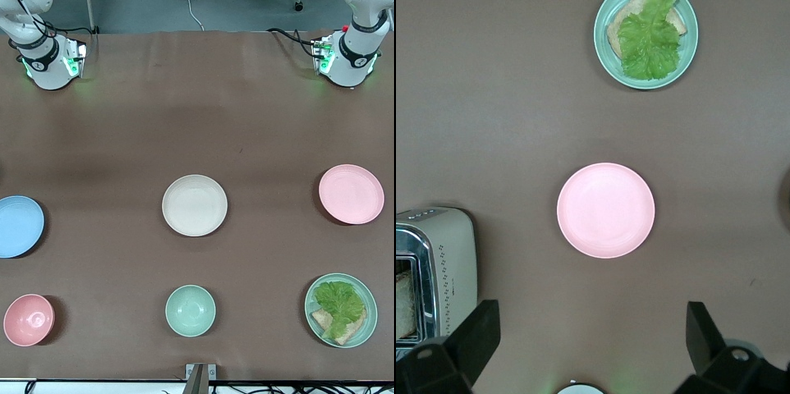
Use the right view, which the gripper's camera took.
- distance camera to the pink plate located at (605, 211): 66.7 cm
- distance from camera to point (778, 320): 68.5 cm
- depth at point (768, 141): 63.0 cm
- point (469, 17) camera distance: 62.8 cm
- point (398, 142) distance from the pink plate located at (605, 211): 44.5 cm
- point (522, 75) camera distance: 63.8 cm
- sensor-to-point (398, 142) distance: 67.0 cm
